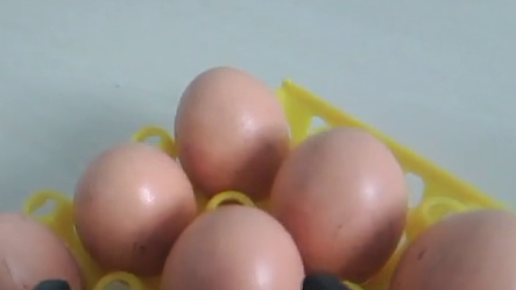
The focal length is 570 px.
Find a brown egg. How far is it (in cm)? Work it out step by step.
Position in the image: (339, 193)
Endpoints: (306, 140), (383, 265)
Apparent span = √((383 − 306)² + (265 − 140)²) = 147 px
Real span ≈ 4.5 cm
Distance = focal length × real span / apparent span = 570 × 4.5 / 147 = 17.4 cm
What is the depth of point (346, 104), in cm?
29.8
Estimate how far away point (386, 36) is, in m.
0.332
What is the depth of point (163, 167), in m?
0.186
